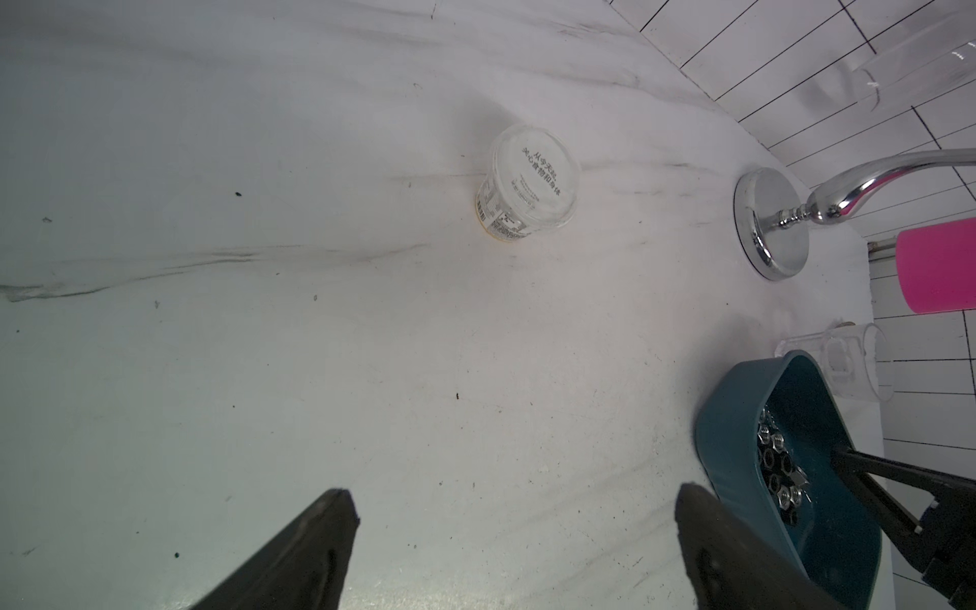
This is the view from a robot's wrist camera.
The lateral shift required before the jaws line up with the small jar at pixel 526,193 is 15 mm right.
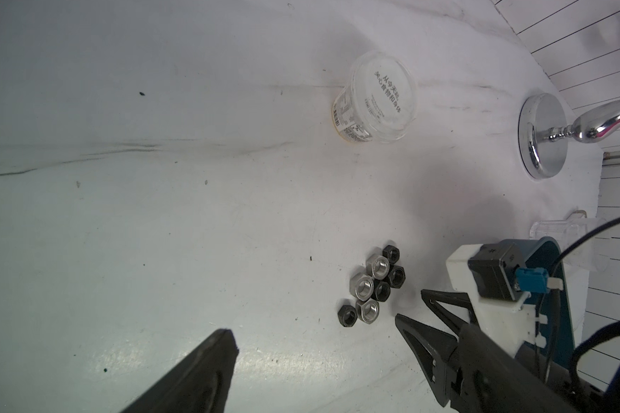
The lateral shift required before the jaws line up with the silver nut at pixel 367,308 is 30 mm right.
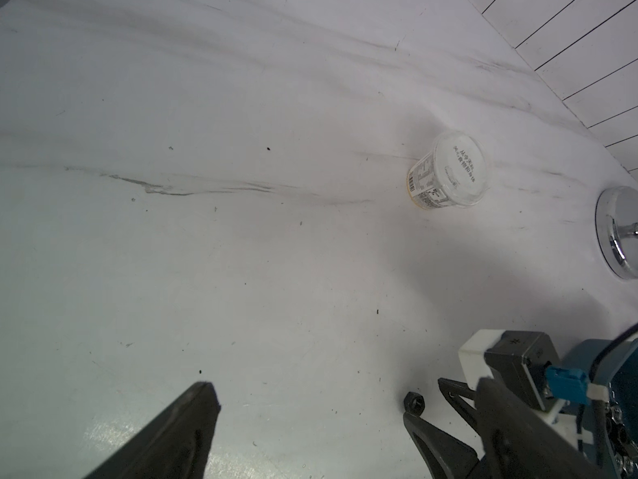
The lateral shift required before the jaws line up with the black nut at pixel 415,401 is 75 mm right.
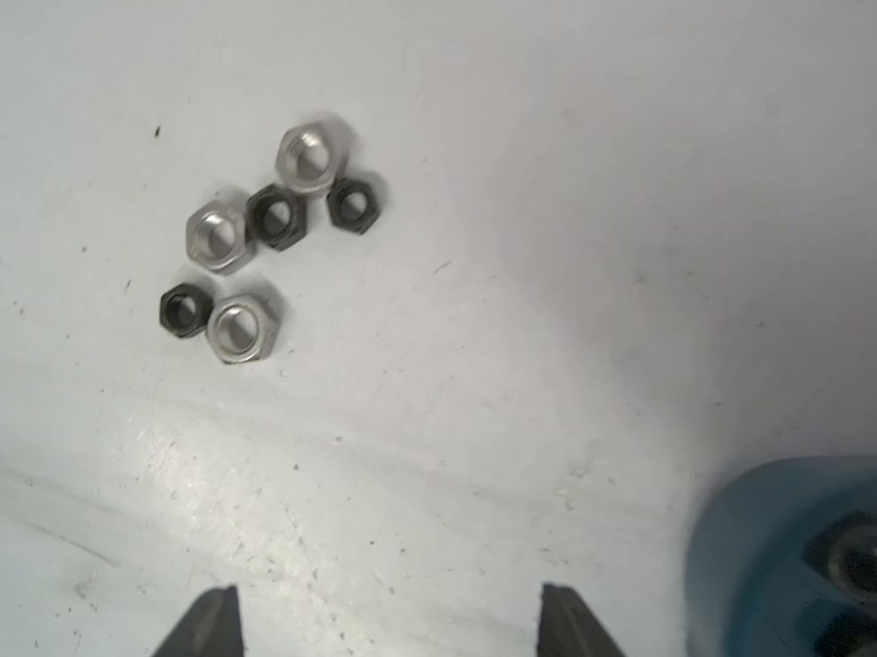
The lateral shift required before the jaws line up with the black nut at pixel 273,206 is 50 mm left.
